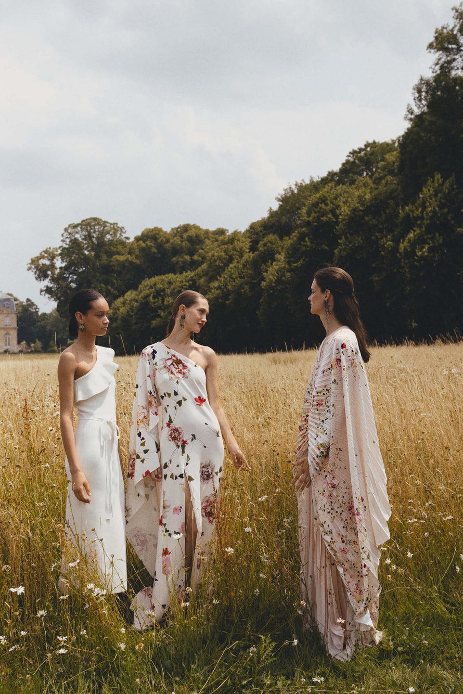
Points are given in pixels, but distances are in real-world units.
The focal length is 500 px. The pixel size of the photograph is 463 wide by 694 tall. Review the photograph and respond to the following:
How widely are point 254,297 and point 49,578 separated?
99.2 feet

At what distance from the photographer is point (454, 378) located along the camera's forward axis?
24.8 feet

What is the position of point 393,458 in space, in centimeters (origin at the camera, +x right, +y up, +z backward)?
(145, -100, -455)

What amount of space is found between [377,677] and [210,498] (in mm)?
1289

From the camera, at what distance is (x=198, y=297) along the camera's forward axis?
332cm

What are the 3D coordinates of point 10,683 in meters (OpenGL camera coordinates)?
(-1.10, -1.67, -2.54)

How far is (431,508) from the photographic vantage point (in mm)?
4055

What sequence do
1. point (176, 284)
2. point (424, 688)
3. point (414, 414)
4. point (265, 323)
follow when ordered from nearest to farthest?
point (424, 688), point (414, 414), point (265, 323), point (176, 284)

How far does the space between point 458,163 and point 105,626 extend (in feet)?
75.8

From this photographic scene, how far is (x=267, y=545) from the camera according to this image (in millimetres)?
3672

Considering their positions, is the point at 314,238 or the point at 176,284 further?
the point at 176,284

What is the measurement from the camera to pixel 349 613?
2.82 m

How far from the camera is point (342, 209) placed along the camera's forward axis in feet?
80.6

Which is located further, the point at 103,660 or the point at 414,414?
the point at 414,414

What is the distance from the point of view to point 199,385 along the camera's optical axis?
3.28 metres

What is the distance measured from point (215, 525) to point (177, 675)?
0.80 metres

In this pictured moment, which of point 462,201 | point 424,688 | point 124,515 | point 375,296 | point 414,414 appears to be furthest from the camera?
point 375,296

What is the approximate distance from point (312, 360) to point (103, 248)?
165 ft

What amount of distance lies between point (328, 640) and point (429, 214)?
64.1 ft

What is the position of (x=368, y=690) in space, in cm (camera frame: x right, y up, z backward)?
(68, -170, -254)

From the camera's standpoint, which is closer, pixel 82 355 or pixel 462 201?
pixel 82 355

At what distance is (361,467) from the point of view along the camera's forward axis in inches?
111

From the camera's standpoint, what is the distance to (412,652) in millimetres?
2893
